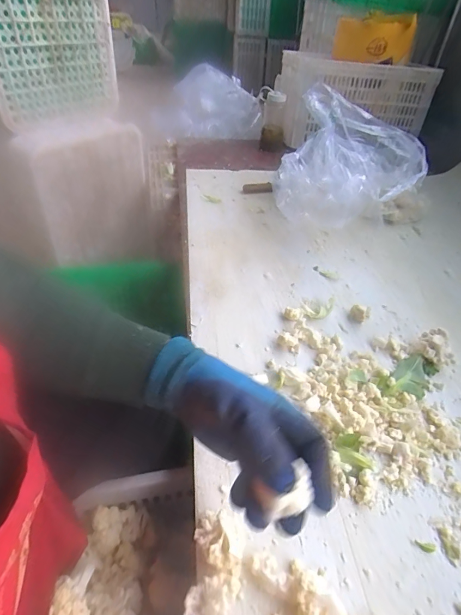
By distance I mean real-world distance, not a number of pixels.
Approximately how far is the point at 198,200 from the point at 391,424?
2.593 feet

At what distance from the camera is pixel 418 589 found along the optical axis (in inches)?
14.85

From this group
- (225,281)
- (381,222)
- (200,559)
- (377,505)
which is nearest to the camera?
(200,559)

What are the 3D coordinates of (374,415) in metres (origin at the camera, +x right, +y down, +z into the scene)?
(0.206, 0.155, 0.520)

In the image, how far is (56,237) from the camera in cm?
102.5

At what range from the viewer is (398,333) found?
0.678 m

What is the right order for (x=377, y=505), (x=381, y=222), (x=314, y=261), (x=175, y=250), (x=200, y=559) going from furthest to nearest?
(x=175, y=250)
(x=381, y=222)
(x=314, y=261)
(x=377, y=505)
(x=200, y=559)

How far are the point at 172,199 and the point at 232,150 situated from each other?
16.43 inches

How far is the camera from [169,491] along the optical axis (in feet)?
1.766

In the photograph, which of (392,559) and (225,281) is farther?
(225,281)

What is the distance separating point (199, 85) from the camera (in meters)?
1.583

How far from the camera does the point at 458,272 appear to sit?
81.7 centimetres

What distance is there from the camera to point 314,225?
37.05 inches

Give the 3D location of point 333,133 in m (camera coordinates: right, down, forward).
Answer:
(0.259, -0.436, 0.910)

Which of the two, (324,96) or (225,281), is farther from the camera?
(324,96)

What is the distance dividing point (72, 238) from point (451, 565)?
106.4 centimetres

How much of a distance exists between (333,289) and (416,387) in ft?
0.886

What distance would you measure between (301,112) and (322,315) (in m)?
0.902

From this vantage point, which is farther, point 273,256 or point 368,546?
point 273,256

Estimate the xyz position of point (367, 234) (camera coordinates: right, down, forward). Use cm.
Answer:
(35.2, -18.7, 93.3)

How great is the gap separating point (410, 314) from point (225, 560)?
556mm

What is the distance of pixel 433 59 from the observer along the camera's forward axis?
5.074 ft

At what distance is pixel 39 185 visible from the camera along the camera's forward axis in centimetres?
95.6
